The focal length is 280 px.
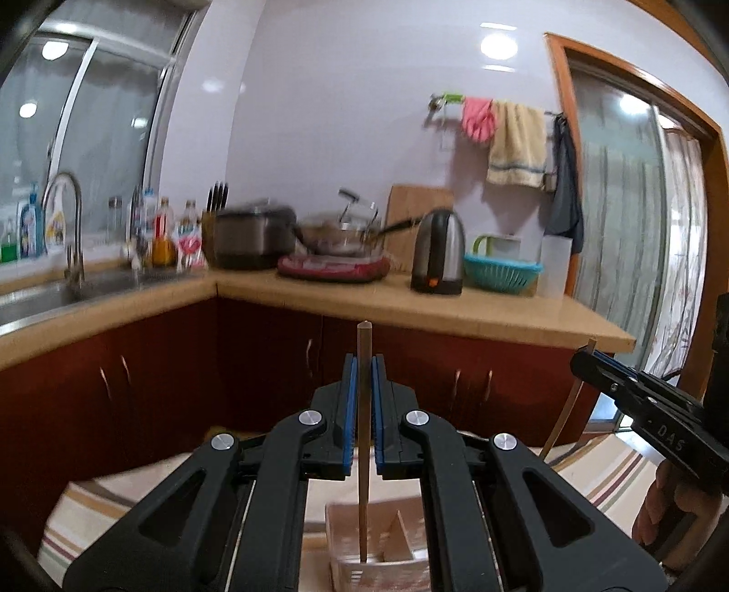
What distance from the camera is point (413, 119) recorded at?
1.005m

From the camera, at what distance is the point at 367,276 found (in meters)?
0.796

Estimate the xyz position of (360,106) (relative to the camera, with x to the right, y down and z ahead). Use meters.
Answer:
(-0.024, -0.843, 1.057)

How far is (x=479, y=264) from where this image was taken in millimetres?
804

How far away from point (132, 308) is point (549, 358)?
92.3 cm

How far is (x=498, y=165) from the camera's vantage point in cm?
88.7

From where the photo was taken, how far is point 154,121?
0.870 meters

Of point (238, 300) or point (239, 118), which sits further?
point (239, 118)

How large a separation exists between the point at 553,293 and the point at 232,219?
3.573 feet

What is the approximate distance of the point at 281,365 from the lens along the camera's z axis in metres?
0.718

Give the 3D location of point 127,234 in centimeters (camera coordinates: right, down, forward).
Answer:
(-94.3, -23.7, 79.8)

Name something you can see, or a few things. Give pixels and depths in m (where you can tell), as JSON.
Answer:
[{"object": "wood-framed door", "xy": [638, 205]}, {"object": "tan L-shaped counter", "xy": [410, 310], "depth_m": 0.576}, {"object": "steel sink", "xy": [27, 300]}]

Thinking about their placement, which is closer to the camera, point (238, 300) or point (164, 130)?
point (238, 300)

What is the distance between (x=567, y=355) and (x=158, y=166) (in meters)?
1.619

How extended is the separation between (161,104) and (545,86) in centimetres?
179.0

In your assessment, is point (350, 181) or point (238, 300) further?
point (350, 181)

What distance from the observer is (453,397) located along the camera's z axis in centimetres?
58.5

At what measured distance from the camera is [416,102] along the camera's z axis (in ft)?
3.223
